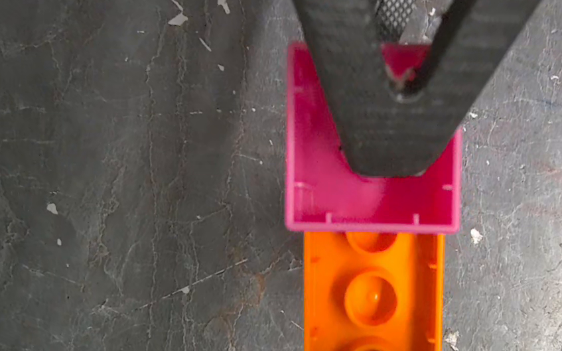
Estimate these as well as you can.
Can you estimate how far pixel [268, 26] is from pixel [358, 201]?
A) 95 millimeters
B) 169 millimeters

B)

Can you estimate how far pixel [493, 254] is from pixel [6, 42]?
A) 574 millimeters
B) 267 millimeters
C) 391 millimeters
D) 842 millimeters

B)

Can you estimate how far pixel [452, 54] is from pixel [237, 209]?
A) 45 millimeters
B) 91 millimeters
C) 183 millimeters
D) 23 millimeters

C)

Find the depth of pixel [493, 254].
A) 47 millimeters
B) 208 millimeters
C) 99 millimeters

B)

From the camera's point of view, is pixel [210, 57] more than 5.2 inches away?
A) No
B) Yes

B)

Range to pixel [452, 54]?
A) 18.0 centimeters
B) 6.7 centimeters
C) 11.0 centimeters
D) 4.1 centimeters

B)

